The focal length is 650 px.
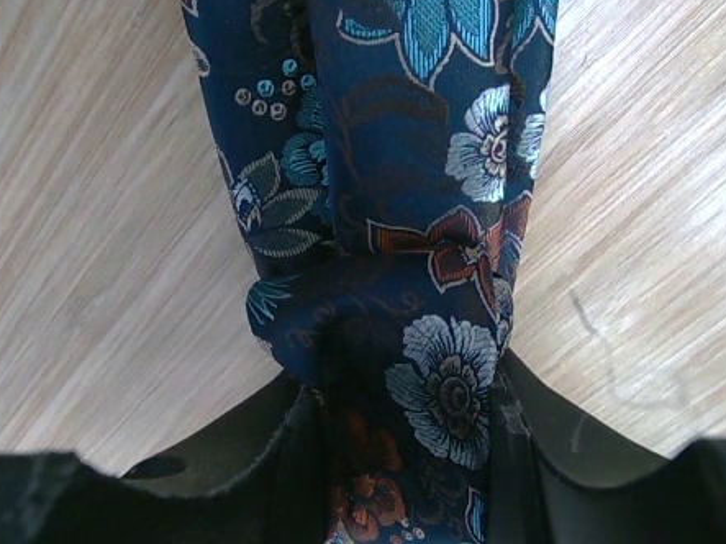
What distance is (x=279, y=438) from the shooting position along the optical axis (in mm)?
79

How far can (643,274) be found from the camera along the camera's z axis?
0.14 meters

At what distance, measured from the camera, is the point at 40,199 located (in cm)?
12.9

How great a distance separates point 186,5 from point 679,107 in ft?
0.29

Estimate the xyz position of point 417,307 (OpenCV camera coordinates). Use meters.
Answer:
(0.009, 0.006, 0.106)

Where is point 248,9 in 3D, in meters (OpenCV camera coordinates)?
(-0.017, -0.040, 0.099)

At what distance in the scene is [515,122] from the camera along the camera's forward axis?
4.28 inches

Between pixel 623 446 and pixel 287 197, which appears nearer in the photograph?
pixel 623 446

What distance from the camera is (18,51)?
0.11 meters

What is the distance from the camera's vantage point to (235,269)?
141mm

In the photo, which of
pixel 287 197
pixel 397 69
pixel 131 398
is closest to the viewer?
pixel 397 69

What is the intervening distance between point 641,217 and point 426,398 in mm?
63

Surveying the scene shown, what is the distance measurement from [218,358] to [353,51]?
90mm

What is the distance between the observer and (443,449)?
0.11 m

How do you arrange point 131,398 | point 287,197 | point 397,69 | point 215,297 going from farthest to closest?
point 131,398 > point 215,297 > point 287,197 > point 397,69

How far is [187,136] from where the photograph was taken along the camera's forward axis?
0.397 ft

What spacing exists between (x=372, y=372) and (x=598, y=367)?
78mm

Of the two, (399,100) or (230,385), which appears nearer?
(399,100)

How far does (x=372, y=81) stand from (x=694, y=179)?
2.95 inches

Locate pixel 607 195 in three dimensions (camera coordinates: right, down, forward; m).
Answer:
(0.051, -0.016, 0.130)

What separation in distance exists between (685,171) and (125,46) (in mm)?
109

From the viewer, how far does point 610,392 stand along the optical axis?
0.551ft

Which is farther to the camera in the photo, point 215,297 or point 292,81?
point 215,297
